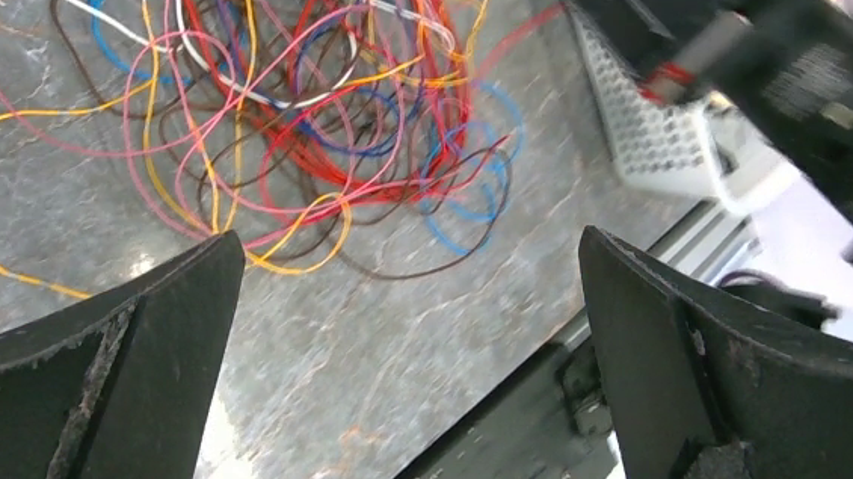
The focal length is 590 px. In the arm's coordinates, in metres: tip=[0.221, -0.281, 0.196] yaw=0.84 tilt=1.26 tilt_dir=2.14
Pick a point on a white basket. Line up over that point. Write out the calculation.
White basket: pixel (665, 147)
Spot straight below the gripper: (173, 292)
Offset right in the image ~ 0.357 m
Offset up in the image ~ 0.131 m
Image right, in the arm's axes = (cos(yaw), sin(yaw)) = (cos(0.84), sin(0.84)) = (0.667, 0.745)
Image up, in the arm's axes = (-sin(yaw), cos(yaw)) = (-0.745, 0.667)
Move = offset right * image right + offset up * image up = 0.357 * (0.667, 0.745) + 0.131 * (-0.745, 0.667) = (0.141, 0.353) m
Goal = tip + move = (0.221, -0.281) + (0.141, 0.353) = (0.362, 0.072) m
Length of the move = sqrt(0.141**2 + 0.353**2) = 0.380 m
Lined up to begin with (within 0.02 m)? 0.380 >= 0.02, so no
